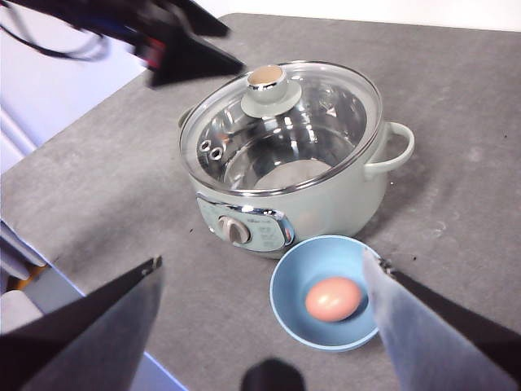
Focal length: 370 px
The TCP must translate sideways to align with the lid at (x=286, y=125), by 2.8 centimetres right.
In the pointing direction, the distance still to close between the jaws and the lid at (x=286, y=125) is 38.3 centimetres.
In the gripper frame, the vertical correction needed to align with the egg is 15.7 centimetres down.
The fingertips would draw level with the egg after a forward move of 19.0 centimetres.
